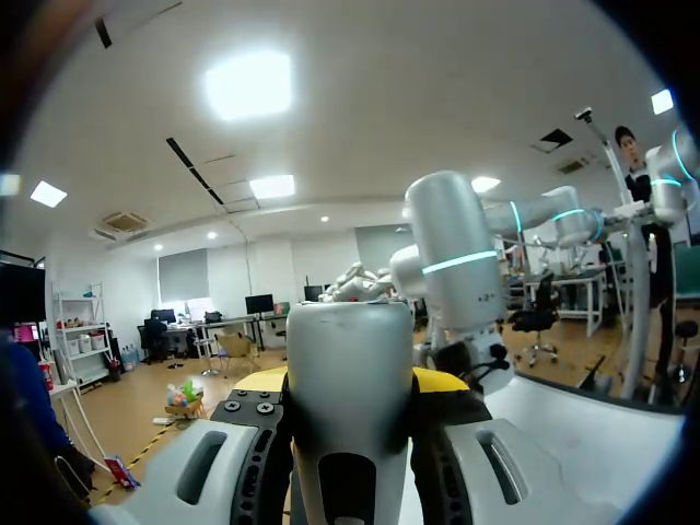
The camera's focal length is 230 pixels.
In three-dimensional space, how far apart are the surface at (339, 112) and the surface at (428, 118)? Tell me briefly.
Just about 0.92m.
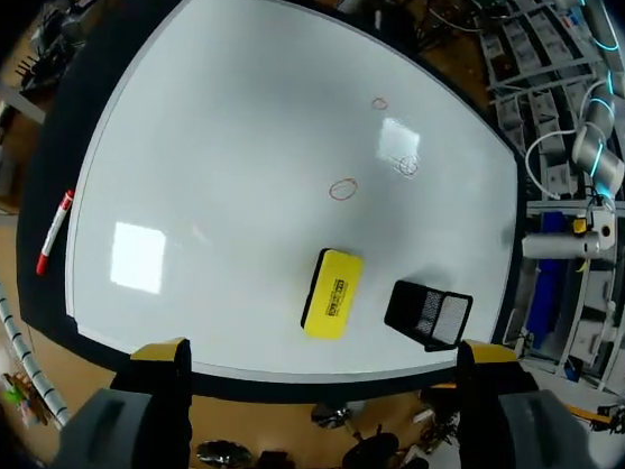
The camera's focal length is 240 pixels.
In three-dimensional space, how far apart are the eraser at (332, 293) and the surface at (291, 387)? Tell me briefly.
Just about 0.16m.
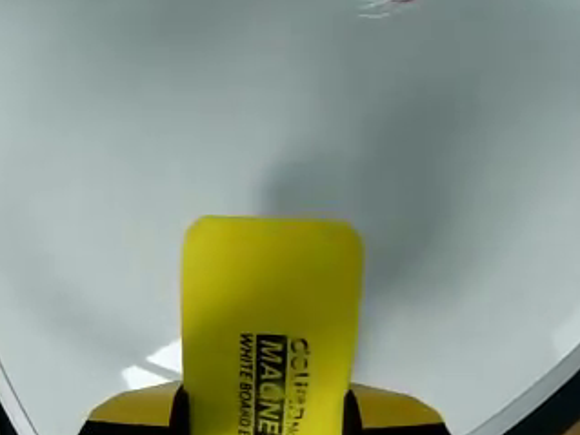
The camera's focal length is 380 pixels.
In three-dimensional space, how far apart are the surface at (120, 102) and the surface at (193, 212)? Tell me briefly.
Just about 0.08m.
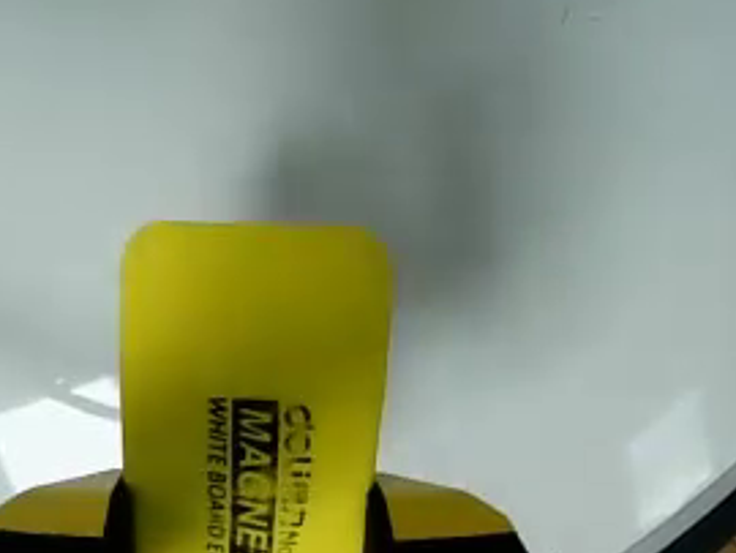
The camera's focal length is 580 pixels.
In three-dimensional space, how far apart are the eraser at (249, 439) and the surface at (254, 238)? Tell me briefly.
Just about 0.04m.
